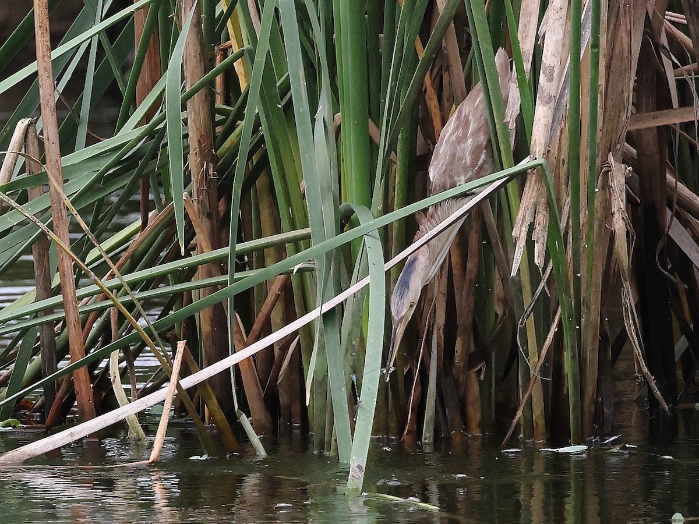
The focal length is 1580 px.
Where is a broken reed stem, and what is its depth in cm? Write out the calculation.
Location: (41, 275)
Endpoints: (32, 123), (48, 417)
Size in pixels = sqrt((48 - 32)**2 + (417 - 123)**2) = 294 px
Physical size ~ 31.5 cm
Depth = focal length * physical size / size in pixels = 1580 * 31.5 / 294 = 169.3 cm
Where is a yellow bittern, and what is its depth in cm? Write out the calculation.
Location: (445, 174)
Endpoints: (387, 378), (501, 49)
Size in pixels = sqrt((501 - 387)**2 + (378 - 49)**2) = 348 px
Physical size ~ 31.1 cm
Depth = focal length * physical size / size in pixels = 1580 * 31.1 / 348 = 141.2 cm
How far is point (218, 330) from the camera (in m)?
1.647
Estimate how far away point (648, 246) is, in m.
1.658
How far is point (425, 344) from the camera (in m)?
1.538
